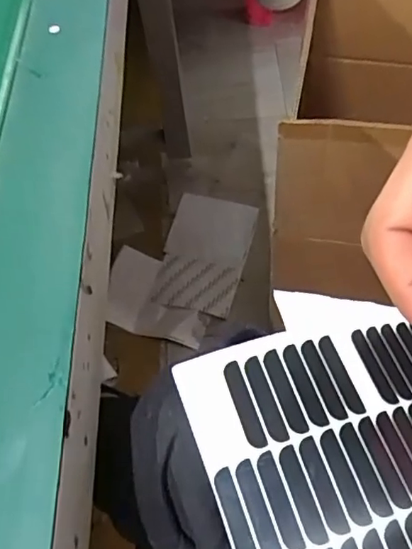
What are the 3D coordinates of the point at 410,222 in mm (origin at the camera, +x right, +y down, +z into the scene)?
(54, -14, 140)

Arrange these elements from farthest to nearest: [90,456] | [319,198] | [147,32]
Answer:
[147,32], [319,198], [90,456]

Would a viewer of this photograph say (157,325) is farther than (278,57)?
No

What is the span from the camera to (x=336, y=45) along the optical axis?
0.81 m

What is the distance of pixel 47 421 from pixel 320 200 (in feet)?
1.56

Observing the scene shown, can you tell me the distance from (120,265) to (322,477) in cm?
92.2

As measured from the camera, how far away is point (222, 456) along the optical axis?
21.7cm

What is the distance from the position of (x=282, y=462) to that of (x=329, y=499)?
2.3cm

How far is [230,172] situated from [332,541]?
1129mm

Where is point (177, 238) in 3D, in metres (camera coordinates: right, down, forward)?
(-0.055, -0.074, 1.154)

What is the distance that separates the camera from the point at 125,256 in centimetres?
111.3

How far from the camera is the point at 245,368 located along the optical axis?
23.4 centimetres

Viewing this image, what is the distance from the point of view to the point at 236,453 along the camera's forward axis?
217mm

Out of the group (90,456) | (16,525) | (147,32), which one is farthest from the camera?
(147,32)

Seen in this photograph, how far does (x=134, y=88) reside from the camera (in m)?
1.09

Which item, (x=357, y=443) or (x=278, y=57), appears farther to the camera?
(x=278, y=57)

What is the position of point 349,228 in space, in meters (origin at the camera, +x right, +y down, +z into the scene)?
(0.176, -0.055, 0.650)

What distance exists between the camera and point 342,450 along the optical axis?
0.712 ft

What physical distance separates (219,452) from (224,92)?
4.314ft

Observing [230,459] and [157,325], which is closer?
[230,459]

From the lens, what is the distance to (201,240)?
45.38 inches

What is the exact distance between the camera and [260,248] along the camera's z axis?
4.062 ft

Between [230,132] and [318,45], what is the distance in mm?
584
